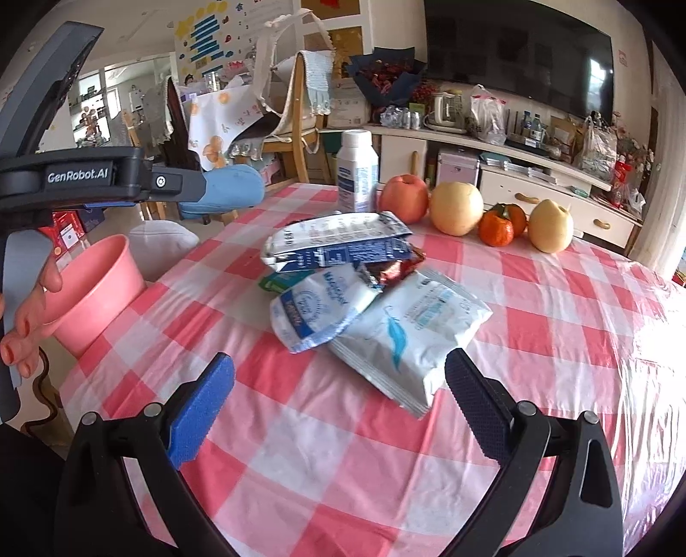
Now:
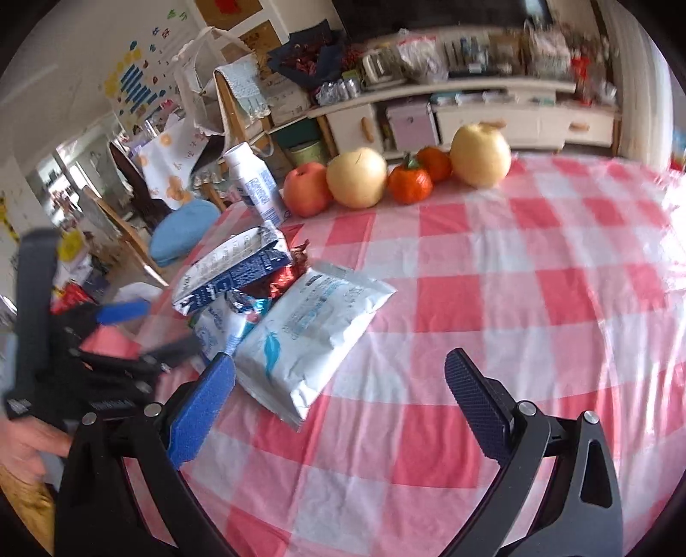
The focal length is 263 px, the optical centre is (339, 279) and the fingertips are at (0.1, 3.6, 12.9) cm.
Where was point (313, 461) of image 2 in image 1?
[430, 450]
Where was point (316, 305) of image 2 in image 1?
[436, 304]
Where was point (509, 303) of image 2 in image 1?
[567, 342]
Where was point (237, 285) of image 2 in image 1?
[355, 260]
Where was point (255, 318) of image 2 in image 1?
[375, 299]
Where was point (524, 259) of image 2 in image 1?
[575, 315]
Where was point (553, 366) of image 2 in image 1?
[593, 392]
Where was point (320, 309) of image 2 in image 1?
[441, 309]
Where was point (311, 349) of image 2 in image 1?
[438, 341]
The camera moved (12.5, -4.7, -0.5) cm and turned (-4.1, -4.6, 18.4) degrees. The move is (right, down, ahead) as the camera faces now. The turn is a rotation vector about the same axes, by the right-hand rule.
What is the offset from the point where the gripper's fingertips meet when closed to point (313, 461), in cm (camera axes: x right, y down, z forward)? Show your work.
Match in image 1: (430, 450)
Lens distortion: too large to triangulate
Depth ≈ 15.0 cm
Right of the camera ≈ -1.8 cm
Down from the camera ≈ 12.6 cm
Offset = (right, down, depth) − fingertips = (-1.8, 12.6, 15.0) − (0.1, 3.6, 12.9) = (-1.9, 9.0, 2.1) cm
Between the fingers? no
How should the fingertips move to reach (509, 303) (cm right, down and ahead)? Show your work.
Match in image 1: (567, 342)
Lens distortion: too large to triangulate
Depth ≈ 17.7 cm
Right of the camera ≈ 13.5 cm
Down from the camera ≈ 1.9 cm
Offset = (right, down, depth) − fingertips = (13.5, 1.9, 17.7) − (0.1, 3.6, 12.9) = (13.4, -1.7, 4.8) cm
Between the fingers? no
